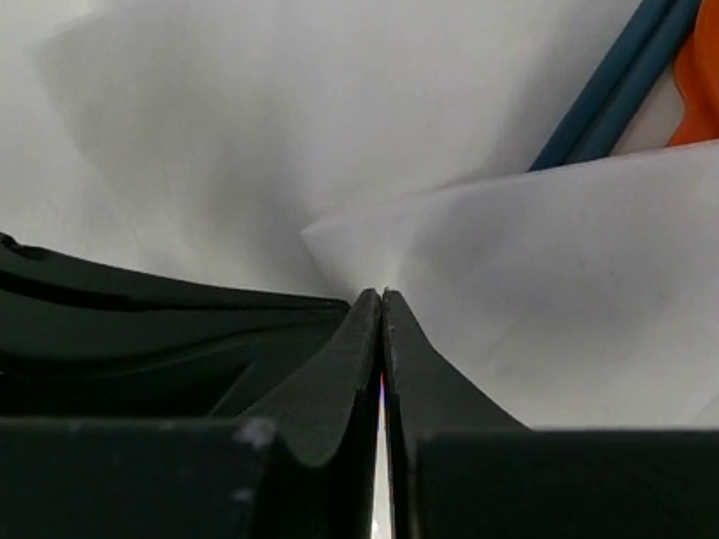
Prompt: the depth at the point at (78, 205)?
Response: About 8.5 in from the camera.

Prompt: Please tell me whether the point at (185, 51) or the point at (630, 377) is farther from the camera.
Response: The point at (185, 51) is farther.

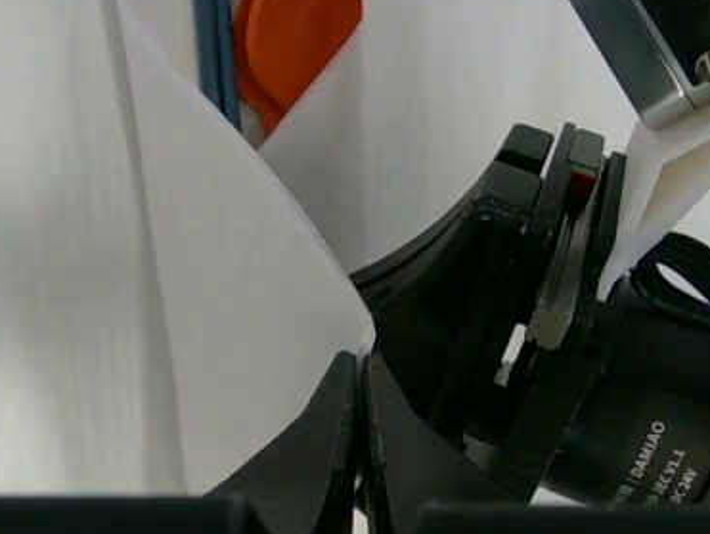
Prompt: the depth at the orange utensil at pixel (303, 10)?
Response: About 9.1 in from the camera.

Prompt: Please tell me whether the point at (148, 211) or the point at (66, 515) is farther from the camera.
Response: The point at (148, 211) is farther.

